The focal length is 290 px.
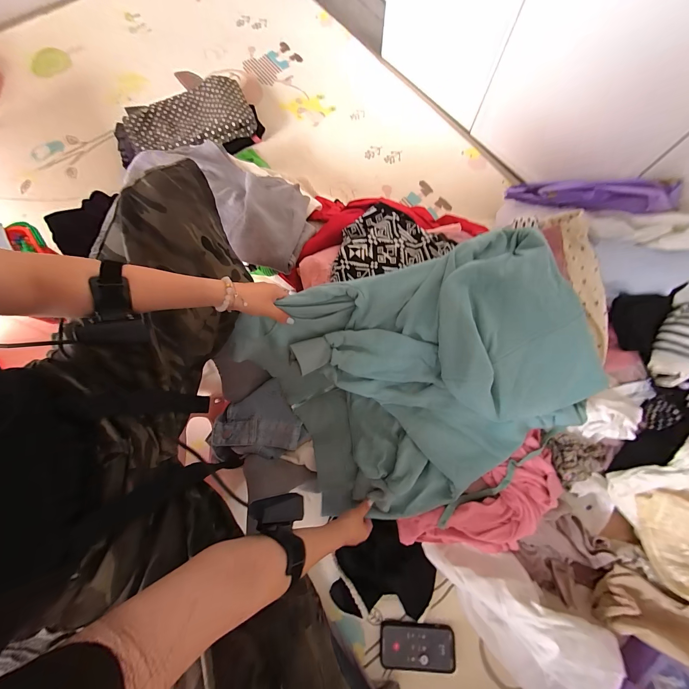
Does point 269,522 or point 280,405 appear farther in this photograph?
point 280,405

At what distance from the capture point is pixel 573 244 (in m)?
0.56

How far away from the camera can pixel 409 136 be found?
0.94m

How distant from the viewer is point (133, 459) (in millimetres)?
344

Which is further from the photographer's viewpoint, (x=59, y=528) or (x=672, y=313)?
(x=672, y=313)

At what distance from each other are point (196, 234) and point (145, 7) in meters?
1.46

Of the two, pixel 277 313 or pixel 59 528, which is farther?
pixel 277 313

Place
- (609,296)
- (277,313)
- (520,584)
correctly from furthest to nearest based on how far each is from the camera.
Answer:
(609,296) → (520,584) → (277,313)

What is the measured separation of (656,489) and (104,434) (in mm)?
956

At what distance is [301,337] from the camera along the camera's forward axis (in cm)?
54.0

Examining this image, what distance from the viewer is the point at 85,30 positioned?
1.14m

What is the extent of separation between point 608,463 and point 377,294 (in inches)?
25.01

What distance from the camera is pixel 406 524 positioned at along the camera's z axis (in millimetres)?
586

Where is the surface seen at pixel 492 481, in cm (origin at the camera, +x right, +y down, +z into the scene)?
(28.8, 26.6, 56.5)

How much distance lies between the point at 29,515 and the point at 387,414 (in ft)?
1.61

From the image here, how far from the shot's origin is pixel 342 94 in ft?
3.29

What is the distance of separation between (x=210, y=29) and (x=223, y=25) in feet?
0.19

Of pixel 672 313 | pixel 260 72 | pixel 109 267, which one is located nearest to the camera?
pixel 109 267

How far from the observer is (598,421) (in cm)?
60.1

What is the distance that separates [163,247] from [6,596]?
0.41 meters

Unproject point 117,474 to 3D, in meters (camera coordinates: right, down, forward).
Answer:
(-0.254, 0.146, 0.325)

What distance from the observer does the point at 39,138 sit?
102.6 centimetres

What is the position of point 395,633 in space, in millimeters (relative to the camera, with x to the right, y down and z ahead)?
(105, 592, 595)
